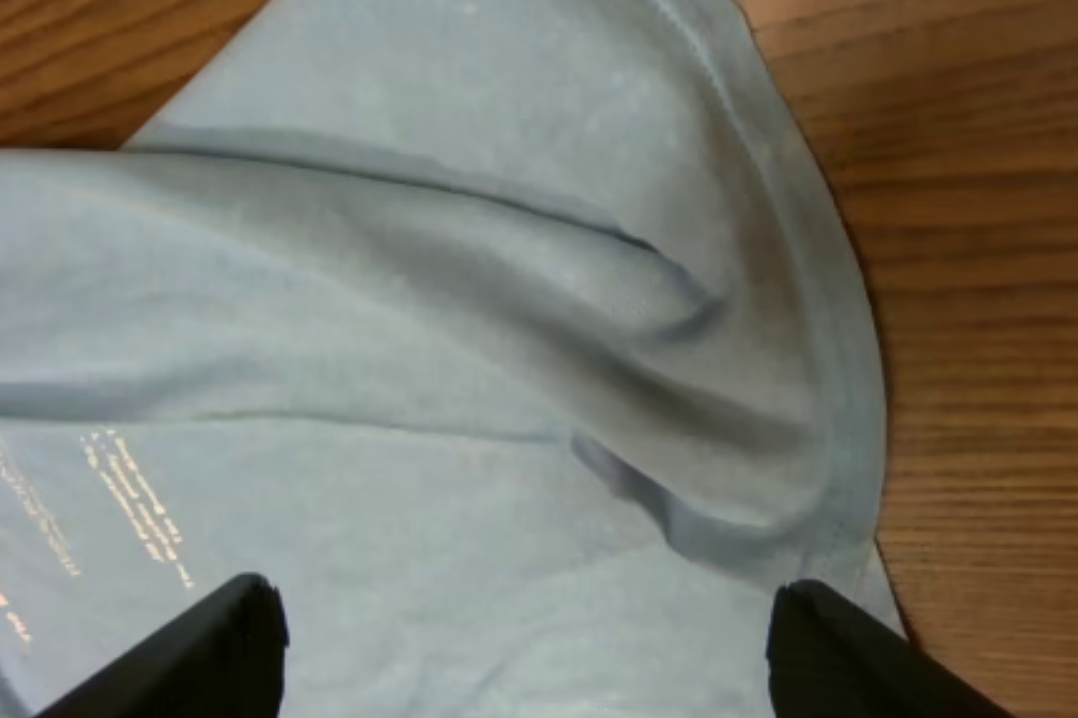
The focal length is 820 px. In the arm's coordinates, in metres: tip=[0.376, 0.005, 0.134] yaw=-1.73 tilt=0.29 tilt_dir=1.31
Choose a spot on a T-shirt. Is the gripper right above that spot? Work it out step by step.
T-shirt: at (406, 346)
Where the gripper would land: (678, 257)
Error right in the image ≈ -0.082 m
Error up in the image ≈ -0.038 m
Image right, in the arm's axes = (cos(yaw), sin(yaw)) = (cos(-1.73), sin(-1.73)) = (-0.159, -0.987)
Image up, in the arm's axes = (-sin(yaw), cos(yaw)) = (0.987, -0.159)
Move = error right × image right + error up × image up = -0.082 × (-0.159, -0.987) + (-0.038) × (0.987, -0.159) = (-0.024, 0.087) m
Target = tip + move = (0.376, 0.005) + (-0.024, 0.087) = (0.352, 0.092) m
Distance to move = √((-0.024)² + 0.087²) = 0.090 m
Lined up (within 0.02 m)? 0.090 ≥ 0.02, so no
